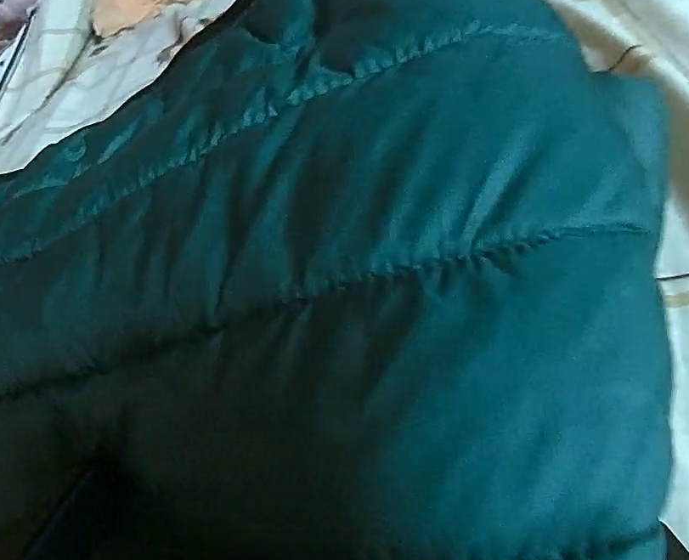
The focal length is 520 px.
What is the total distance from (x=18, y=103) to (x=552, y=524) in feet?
3.395

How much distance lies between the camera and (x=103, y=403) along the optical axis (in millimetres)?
98

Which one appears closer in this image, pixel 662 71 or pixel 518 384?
pixel 518 384

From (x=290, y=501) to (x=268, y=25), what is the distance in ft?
0.423

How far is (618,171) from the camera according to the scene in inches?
3.17

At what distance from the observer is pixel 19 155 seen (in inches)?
20.94

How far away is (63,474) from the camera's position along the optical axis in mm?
97

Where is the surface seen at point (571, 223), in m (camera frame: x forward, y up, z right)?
(0.076, 0.009, 0.035)

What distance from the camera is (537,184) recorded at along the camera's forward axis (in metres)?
0.078

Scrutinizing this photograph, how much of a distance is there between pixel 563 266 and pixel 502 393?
2.2 cm

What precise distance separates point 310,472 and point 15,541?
5.6 centimetres

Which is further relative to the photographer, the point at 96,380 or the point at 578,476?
the point at 96,380

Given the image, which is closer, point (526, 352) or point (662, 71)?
point (526, 352)

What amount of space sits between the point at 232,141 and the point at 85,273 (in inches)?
1.77

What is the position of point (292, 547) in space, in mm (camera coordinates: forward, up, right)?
(70, -39, -7)

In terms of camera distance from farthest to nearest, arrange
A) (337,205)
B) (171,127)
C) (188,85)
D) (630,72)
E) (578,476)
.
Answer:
(630,72), (188,85), (171,127), (337,205), (578,476)

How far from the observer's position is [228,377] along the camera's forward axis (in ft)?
0.277

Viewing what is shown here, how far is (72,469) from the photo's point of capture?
9.6 cm

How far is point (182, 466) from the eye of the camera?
8.3cm

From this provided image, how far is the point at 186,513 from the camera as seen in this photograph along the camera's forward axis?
0.266 ft

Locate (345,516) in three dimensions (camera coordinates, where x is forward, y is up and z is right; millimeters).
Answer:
(67, -32, 0)

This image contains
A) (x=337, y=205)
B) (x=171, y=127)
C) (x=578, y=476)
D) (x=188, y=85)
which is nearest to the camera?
(x=578, y=476)
